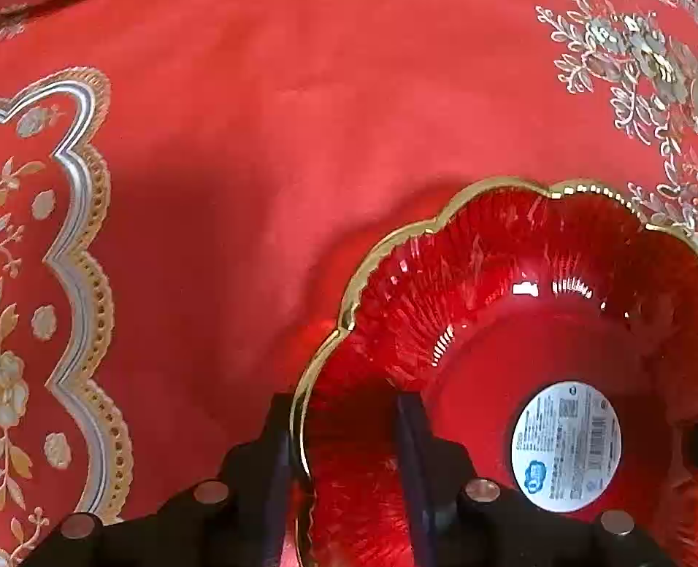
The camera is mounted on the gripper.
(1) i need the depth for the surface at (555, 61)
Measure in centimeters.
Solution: 18.0
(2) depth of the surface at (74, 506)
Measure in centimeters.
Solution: 11.3
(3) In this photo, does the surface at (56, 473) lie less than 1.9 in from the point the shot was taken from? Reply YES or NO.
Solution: NO.
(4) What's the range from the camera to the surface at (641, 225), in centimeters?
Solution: 12.8
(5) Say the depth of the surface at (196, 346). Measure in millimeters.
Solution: 132
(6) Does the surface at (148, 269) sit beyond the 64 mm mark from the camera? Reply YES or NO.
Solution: YES.
